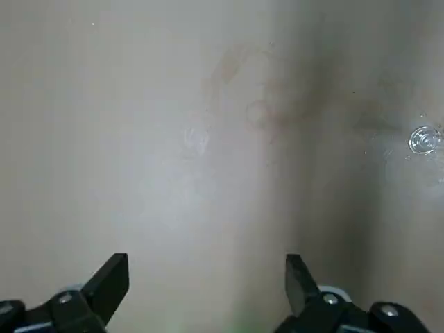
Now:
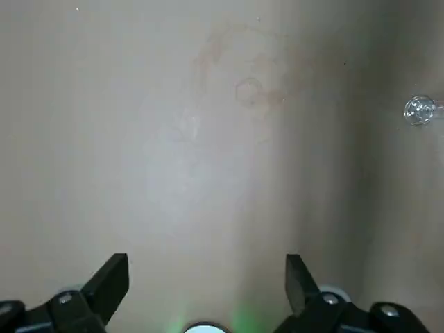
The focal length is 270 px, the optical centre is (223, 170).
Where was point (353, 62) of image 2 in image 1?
[361, 91]
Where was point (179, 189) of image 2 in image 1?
[182, 205]
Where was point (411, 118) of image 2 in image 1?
[415, 148]
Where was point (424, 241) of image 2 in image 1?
[423, 269]
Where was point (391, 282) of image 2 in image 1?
hidden
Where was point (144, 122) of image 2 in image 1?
[152, 136]
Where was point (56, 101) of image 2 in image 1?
[66, 110]
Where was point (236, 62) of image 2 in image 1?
[247, 83]
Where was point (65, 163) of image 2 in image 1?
[70, 172]
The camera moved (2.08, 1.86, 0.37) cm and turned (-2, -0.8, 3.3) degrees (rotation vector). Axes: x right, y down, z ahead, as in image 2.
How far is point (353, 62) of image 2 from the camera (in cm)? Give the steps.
Same point in image 1: (361, 91)
Lens distortion: small
Corrected for the turn = (361, 91) rotated by (2, 0.8, -3.3) degrees = (362, 72)
Shift in y = 72 - 62 = 10 px
Pixels from centre = 72 - 170 = -98 px
Depth = (focal length * move down - pixels from centre * move ahead) / shift = (270 * 1.86 - (-98) * 0.37) / 10 = (502.2 - (-36.26)) / 10 = 538.46 / 10 = 53.8 cm
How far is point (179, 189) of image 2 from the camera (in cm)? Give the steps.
Same point in image 1: (182, 205)
Lens distortion: small
Corrected for the turn = (182, 205) rotated by (2, 0.8, -3.3) degrees = (188, 198)
Shift in x = 188 - 179 = 9 px, too small to triangulate
Depth by eye ≈ 61.7 cm
